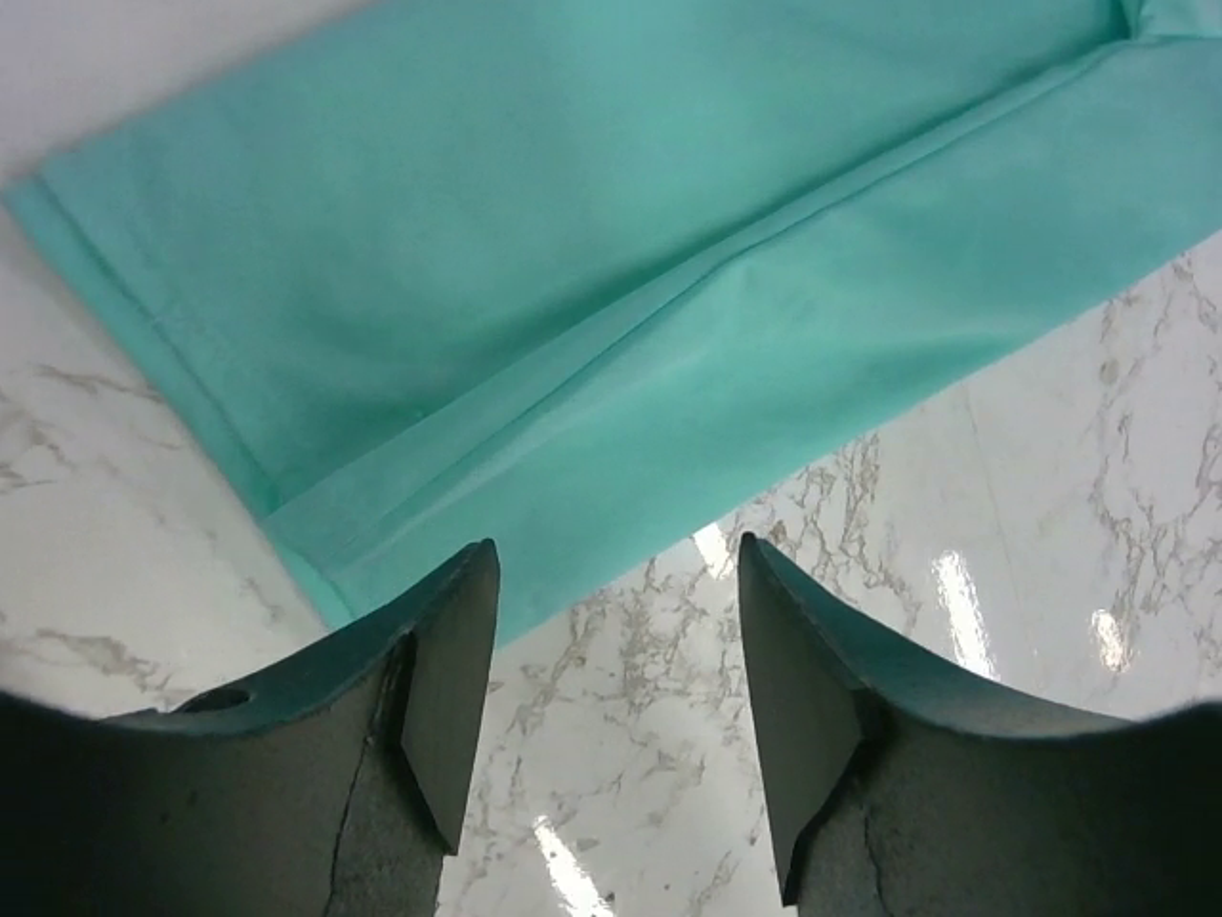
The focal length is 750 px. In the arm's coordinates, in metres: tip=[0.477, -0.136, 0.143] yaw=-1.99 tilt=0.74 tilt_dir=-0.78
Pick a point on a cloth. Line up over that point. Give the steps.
Cloth: at (541, 276)
Going straight down, the gripper lands at: (511, 448)
Gap right in the image ≈ 0.012 m
Gap up in the image ≈ 0.060 m
Image right, in the arm's axes = (cos(yaw), sin(yaw)) = (cos(-1.99), sin(-1.99)) = (-0.407, -0.913)
Image up, in the arm's axes = (-sin(yaw), cos(yaw)) = (0.913, -0.407)
Move = gap right · image right + gap up · image up = 0.012 · (-0.407, -0.913) + 0.060 · (0.913, -0.407) = (0.050, -0.035) m
Target = tip + move = (0.477, -0.136) + (0.050, -0.035) = (0.527, -0.171) m
Length of the move = √(0.050² + (-0.035)²) = 0.061 m
Lined up already (within 0.02 m)? 0.061 ≥ 0.02, so no
